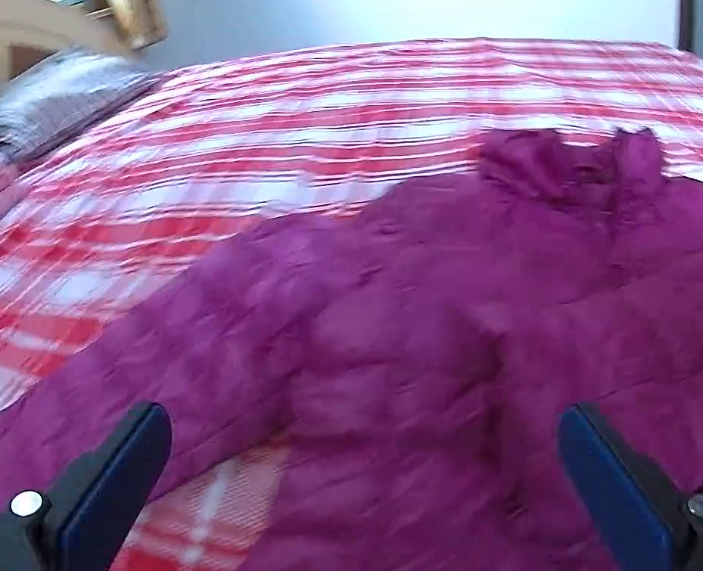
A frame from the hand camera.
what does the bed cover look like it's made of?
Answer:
Woven fabric
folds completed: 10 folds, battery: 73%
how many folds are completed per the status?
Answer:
10 folds
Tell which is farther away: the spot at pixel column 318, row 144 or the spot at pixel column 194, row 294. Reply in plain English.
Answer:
The farther one is the spot at pixel column 318, row 144.
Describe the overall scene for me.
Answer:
A magenta padded jacket is spread out on a bed with a red-and-white plaid cover. A greyish pillow sits at the upper left, with a pale wall behind the bed. Two dark blue and black gripper fingers show at the bottom left and right.
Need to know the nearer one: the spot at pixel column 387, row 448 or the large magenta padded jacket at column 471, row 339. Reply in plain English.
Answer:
The spot at pixel column 387, row 448, it seems.
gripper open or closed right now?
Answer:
Open
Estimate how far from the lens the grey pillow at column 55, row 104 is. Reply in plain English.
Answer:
I'd estimate 34.6 inches.
